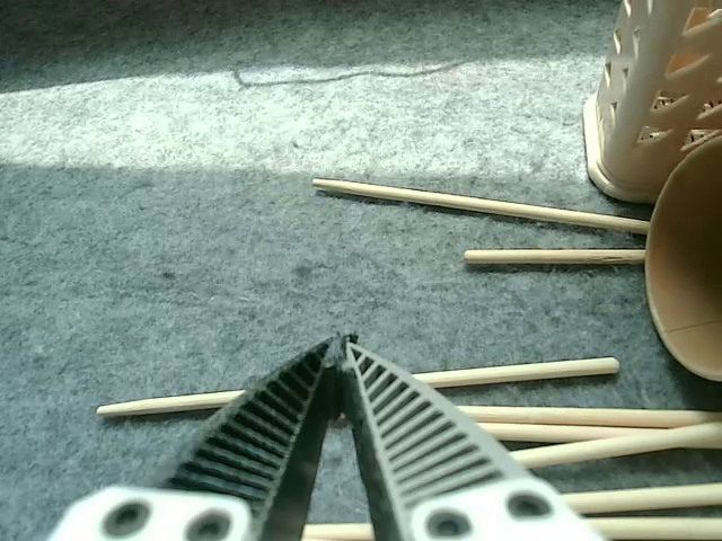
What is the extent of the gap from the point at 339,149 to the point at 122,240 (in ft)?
0.380

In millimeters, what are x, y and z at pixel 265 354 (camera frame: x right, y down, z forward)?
(-37, 34, 202)

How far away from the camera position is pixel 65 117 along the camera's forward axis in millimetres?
312

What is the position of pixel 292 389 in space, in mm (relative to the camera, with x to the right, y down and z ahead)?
(-15, 27, 113)

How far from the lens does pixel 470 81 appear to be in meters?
0.276

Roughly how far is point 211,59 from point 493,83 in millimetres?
176

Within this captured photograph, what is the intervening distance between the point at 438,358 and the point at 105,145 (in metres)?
0.226

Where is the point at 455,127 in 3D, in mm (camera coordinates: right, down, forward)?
(48, -71, 258)

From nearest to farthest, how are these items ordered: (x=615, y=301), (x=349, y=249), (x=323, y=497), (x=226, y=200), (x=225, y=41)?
(x=323, y=497)
(x=615, y=301)
(x=349, y=249)
(x=226, y=200)
(x=225, y=41)

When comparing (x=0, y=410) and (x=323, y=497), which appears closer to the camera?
(x=323, y=497)

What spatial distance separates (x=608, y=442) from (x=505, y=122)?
0.159m

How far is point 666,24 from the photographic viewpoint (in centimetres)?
15.8

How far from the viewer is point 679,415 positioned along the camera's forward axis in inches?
6.44

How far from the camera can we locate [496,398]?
0.179m

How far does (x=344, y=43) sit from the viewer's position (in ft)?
1.025

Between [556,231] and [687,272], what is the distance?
0.162ft

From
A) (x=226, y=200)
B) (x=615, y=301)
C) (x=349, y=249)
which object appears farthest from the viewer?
(x=226, y=200)

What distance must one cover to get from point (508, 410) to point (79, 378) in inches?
6.63

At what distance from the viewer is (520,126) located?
252mm

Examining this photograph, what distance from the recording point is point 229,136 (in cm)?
27.9

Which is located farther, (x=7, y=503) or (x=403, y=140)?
(x=403, y=140)

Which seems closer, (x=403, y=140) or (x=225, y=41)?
(x=403, y=140)

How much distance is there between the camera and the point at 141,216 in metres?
0.255
